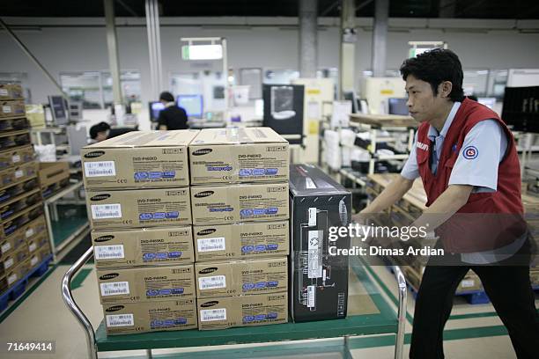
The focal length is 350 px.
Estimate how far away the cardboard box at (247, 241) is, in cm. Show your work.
Opposite edges: (193, 244), (289, 237)
Actual size ≈ 33.9 cm
Size in pixels = √((289 - 193)² + (244 - 237)²) = 96 px
Depth = focal length × actual size / size in pixels = 350 × 33.9 / 96 = 123.6 cm
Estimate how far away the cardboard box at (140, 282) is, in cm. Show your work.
Opposite edges: (98, 287), (195, 281)
Actual size ≈ 34.7 cm
Size in pixels = √((195 - 98)² + (287 - 281)²) = 97 px
Depth = focal length × actual size / size in pixels = 350 × 34.7 / 97 = 125.2 cm
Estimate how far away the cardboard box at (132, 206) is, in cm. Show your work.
Opposite edges: (87, 211), (191, 205)
Actual size ≈ 35.2 cm
Size in pixels = √((191 - 87)² + (211 - 205)²) = 104 px
Depth = focal length × actual size / size in pixels = 350 × 35.2 / 104 = 118.5 cm
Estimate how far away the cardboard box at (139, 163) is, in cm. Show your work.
Opposite edges: (82, 161), (188, 158)
Actual size ≈ 35.2 cm
Size in pixels = √((188 - 82)² + (161 - 158)²) = 106 px
Depth = focal length × actual size / size in pixels = 350 × 35.2 / 106 = 116.2 cm
